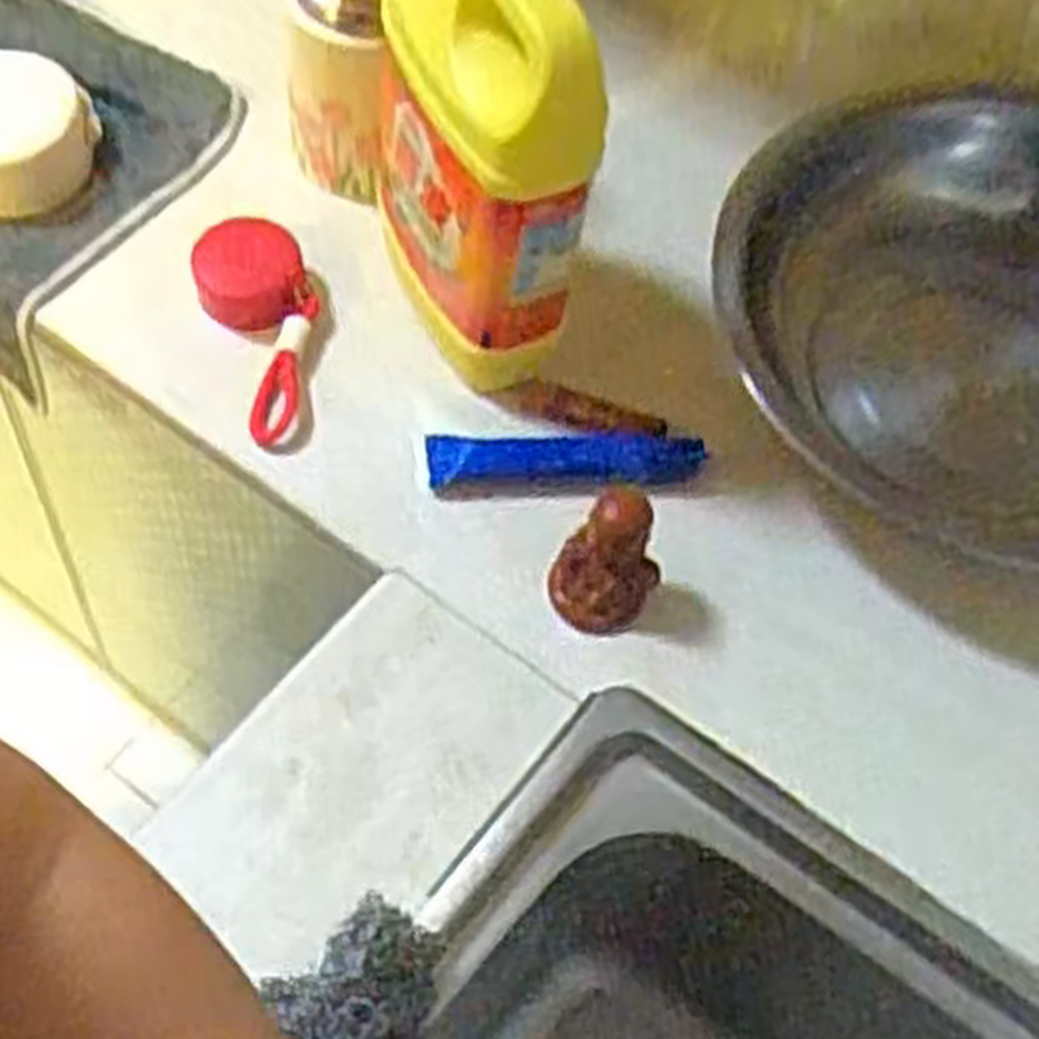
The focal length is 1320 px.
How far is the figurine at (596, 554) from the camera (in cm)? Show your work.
Edges: (604, 489), (604, 637)
Physical size ≈ 7.2 cm
Size in pixels = 637 - 489 = 148 px
Depth = focal length × physical size / size in pixels = 1320 × 7.2 / 148 = 64.2 cm
